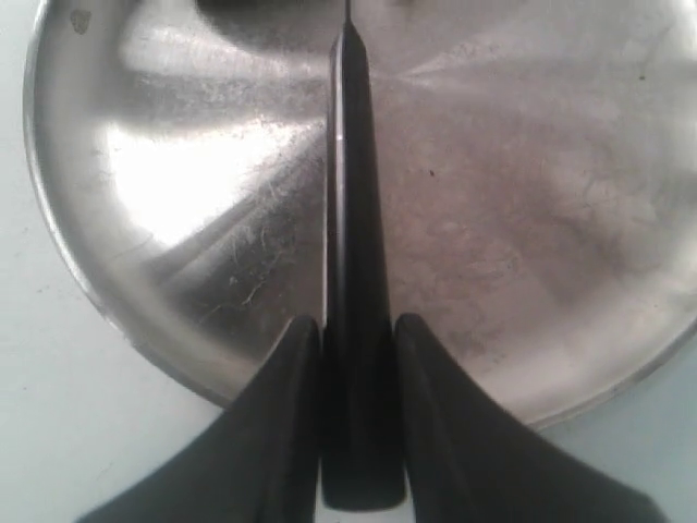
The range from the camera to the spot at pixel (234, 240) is 7.3 in.
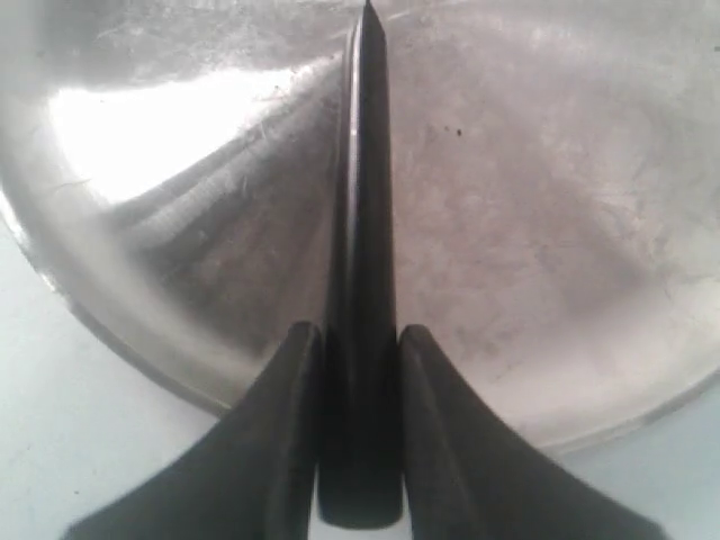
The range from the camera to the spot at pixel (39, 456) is 5.6 in.
